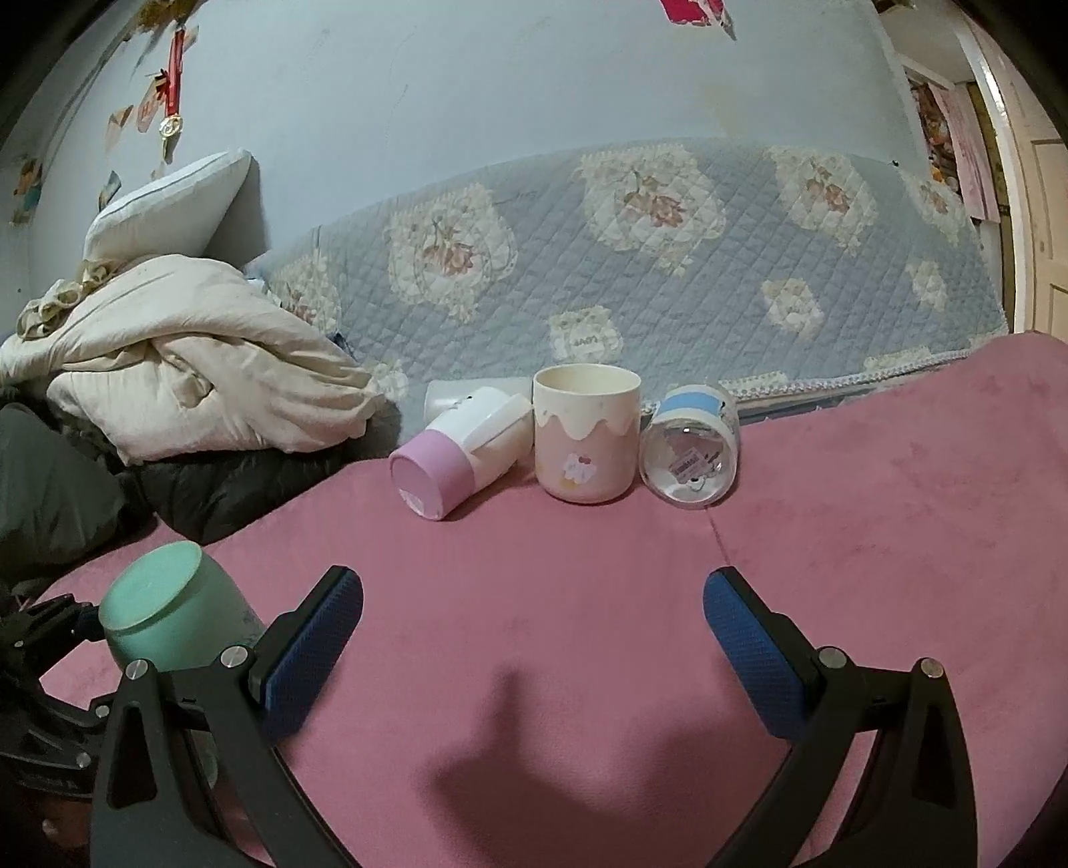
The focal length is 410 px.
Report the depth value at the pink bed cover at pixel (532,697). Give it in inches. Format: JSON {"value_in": 6.6}
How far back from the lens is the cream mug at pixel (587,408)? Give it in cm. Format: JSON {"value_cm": 27.8}
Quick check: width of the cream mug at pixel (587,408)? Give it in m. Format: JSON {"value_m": 0.077}
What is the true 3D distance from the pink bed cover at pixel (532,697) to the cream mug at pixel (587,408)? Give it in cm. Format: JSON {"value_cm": 18.5}
